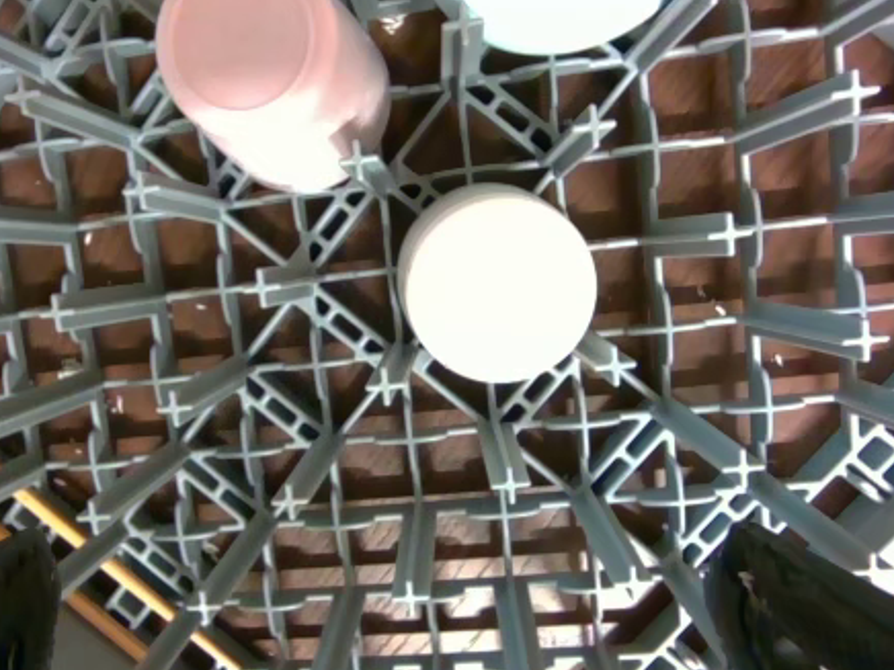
How far would the fingers have to move in a straight line to touch the pink cup?
Around 6.2 inches
